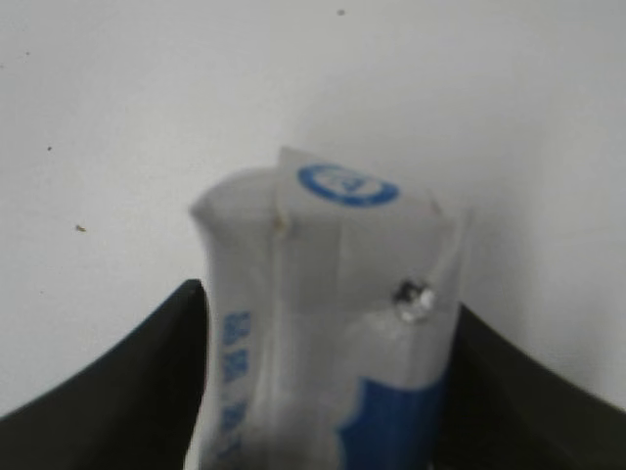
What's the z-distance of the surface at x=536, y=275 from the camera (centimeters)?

approx. 13.8 cm

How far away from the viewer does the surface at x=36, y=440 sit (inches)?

approx. 2.4 in

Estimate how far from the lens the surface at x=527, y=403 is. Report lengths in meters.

approx. 0.069 m

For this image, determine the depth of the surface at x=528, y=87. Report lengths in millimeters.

approx. 134 mm

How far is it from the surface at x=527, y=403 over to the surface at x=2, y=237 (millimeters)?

approx. 136 mm

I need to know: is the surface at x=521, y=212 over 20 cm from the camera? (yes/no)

no

